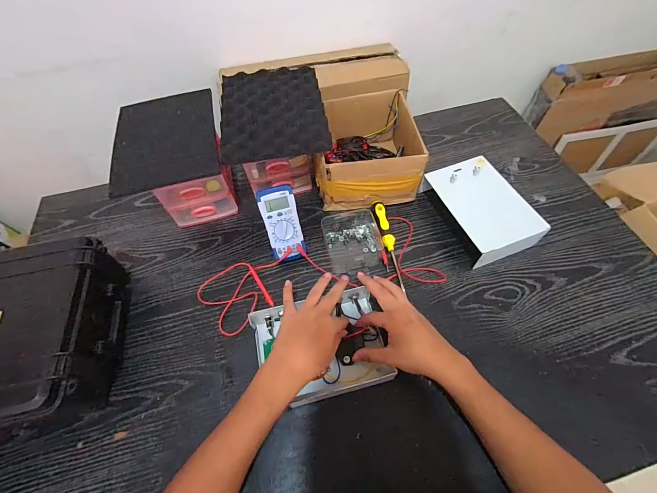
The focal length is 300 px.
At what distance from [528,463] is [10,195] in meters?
1.832

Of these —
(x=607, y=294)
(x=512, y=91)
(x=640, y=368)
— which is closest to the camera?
(x=640, y=368)

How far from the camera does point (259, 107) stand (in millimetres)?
578

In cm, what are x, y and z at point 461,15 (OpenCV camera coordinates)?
(81.6, -142.2, 184.9)

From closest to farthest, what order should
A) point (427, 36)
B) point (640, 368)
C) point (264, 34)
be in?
1. point (640, 368)
2. point (264, 34)
3. point (427, 36)

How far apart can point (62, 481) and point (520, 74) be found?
2.380 m

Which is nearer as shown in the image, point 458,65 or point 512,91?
point 512,91

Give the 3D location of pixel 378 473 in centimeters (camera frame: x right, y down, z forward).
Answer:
(7.1, 31.9, 42.3)

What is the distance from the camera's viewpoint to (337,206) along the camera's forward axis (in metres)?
0.641

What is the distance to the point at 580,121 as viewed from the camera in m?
1.363

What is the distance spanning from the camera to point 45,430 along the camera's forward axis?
1.475ft

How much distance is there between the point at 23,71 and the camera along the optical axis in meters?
1.083

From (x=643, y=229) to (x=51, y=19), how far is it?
1860 mm

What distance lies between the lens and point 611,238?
578 millimetres

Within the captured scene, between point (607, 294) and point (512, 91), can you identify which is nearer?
point (607, 294)

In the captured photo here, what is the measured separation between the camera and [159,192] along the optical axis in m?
0.583

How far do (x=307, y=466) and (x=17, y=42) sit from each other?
1592 millimetres

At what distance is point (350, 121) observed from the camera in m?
0.690

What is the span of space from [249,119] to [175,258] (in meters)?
0.313

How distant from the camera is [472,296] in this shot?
551 millimetres

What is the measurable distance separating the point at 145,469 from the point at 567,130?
1.869m

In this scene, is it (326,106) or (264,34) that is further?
(264,34)

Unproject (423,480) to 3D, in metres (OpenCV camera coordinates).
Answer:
(0.129, 0.317, 0.407)
